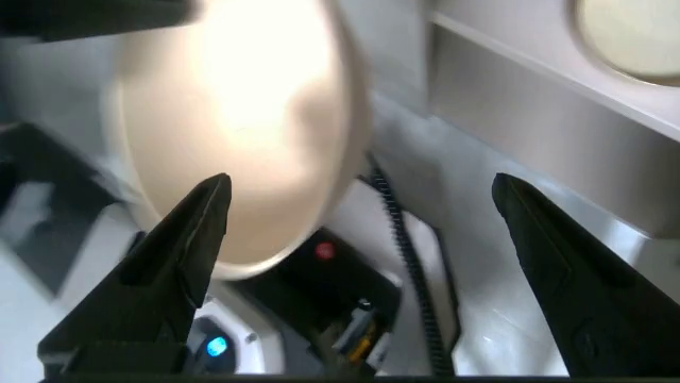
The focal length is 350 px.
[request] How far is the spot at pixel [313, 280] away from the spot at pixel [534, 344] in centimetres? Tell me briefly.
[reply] Straight line: 46.3 centimeters.
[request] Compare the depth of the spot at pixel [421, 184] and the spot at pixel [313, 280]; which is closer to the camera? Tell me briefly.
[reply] The spot at pixel [313, 280].
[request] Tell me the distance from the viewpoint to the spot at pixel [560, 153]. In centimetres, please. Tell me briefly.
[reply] Close to 57.3 centimeters.
